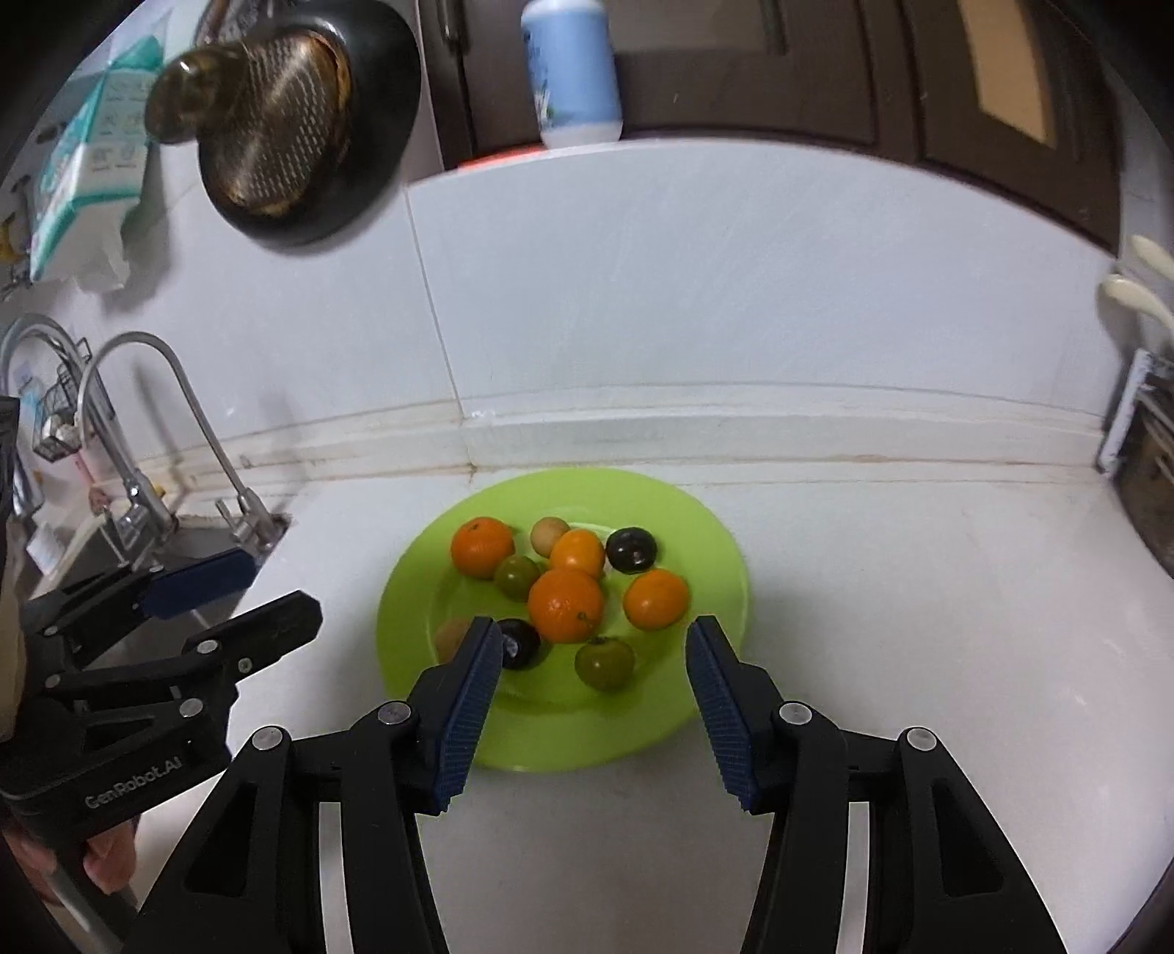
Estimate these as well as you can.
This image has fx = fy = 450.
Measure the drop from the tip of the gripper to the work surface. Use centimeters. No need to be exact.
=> 11 cm
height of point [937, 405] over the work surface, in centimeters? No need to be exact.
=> 5 cm
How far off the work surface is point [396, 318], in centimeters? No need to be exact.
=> 14 cm
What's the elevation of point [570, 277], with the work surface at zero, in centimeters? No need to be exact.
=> 15 cm
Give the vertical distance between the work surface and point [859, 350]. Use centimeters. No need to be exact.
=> 9 cm
